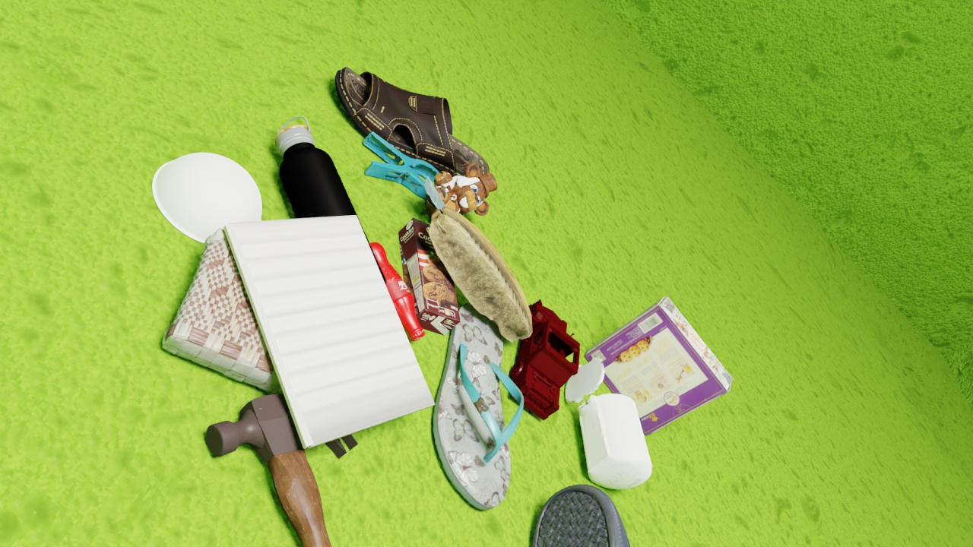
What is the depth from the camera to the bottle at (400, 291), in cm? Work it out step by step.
Opposite edges: (378, 243), (419, 339)
True size across the line of sight ~ 11.6 cm
Size in the image = sqrt((419 - 378)**2 + (339 - 243)**2) = 104 px
Focal length ~ 700 px
Distance from the camera = focal length * true size / size in the image = 700 * 11.6 / 104 = 78.1 cm
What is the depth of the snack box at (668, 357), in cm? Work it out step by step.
Opposite edges: (627, 323), (693, 409)
True size across the line of sight ~ 15.1 cm
Size in the image = sqrt((693 - 627)**2 + (409 - 323)**2) = 108 px
Distance from the camera = focal length * true size / size in the image = 700 * 15.1 / 108 = 97.9 cm
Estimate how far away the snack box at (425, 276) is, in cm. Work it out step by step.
Opposite edges: (410, 220), (446, 333)
True size across the line of sight ~ 14.2 cm
Size in the image = sqrt((446 - 410)**2 + (333 - 220)**2) = 119 px
Distance from the camera = focal length * true size / size in the image = 700 * 14.2 / 119 = 83.5 cm
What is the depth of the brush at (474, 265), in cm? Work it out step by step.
Opposite edges: (433, 211), (528, 336)
True size across the line of sight ~ 18.9 cm
Size in the image = sqrt((528 - 433)**2 + (336 - 211)**2) = 157 px
Distance from the camera = focal length * true size / size in the image = 700 * 18.9 / 157 = 84.3 cm
